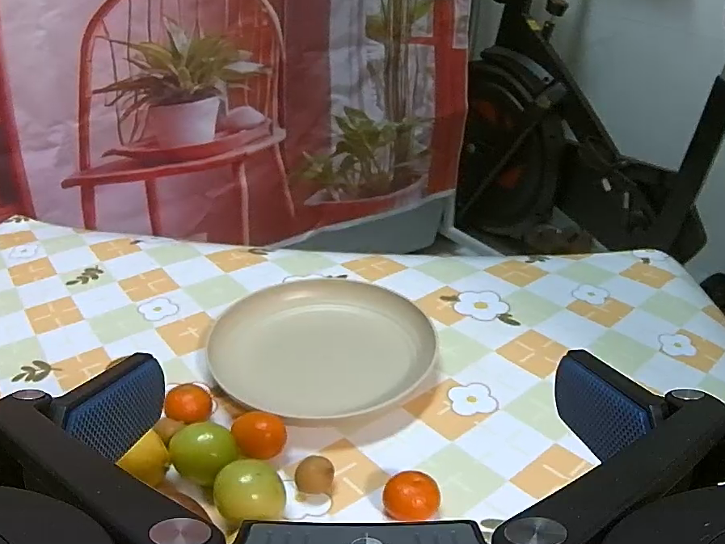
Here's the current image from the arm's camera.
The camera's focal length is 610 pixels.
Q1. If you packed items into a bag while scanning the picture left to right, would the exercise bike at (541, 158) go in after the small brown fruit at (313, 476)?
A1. Yes.

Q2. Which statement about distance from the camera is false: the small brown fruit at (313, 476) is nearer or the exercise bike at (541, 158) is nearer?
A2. The exercise bike is nearer.

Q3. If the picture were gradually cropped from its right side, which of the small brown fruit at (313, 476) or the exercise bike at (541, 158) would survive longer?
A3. The small brown fruit.

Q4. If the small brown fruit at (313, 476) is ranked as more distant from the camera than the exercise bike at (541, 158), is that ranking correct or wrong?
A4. Wrong.

